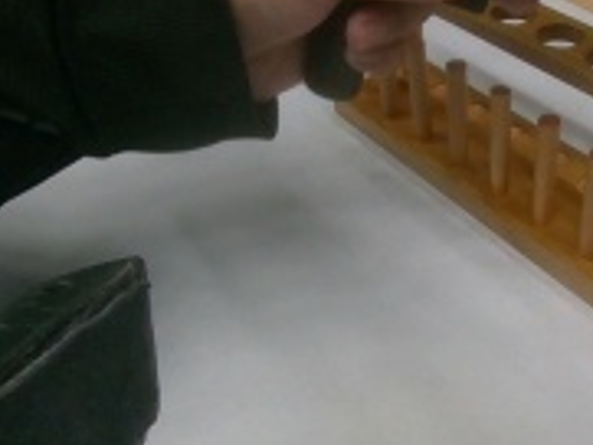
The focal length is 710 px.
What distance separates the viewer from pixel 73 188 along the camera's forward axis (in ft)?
1.410

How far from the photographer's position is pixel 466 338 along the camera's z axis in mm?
300

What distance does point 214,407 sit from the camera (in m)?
0.297

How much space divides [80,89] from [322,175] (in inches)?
6.48

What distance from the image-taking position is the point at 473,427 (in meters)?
0.267

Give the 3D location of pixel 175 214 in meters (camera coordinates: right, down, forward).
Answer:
(-0.062, -0.004, 0.399)

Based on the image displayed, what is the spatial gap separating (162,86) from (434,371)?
153 millimetres

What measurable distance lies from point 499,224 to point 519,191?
21 millimetres

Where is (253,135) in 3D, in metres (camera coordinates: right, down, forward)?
(-0.015, -0.034, 0.289)

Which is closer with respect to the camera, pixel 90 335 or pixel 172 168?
pixel 90 335

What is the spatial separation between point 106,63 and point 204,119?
37mm

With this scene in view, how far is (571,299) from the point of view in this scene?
0.306 meters

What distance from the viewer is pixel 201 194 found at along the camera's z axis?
1.341 feet

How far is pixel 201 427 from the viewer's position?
0.954ft

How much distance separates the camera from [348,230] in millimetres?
366

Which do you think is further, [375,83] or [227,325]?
[375,83]

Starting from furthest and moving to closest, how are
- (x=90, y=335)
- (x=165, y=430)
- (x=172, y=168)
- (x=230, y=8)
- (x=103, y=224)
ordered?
(x=172, y=168) → (x=103, y=224) → (x=165, y=430) → (x=230, y=8) → (x=90, y=335)

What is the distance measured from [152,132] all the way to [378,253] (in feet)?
0.416

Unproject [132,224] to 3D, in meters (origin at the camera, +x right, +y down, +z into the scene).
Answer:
(-0.084, 0.001, 0.398)

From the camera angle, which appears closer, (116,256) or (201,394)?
(201,394)

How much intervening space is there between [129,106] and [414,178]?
0.566 feet

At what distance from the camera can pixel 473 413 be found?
27.2 cm

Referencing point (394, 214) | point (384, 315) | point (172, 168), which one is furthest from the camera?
point (172, 168)
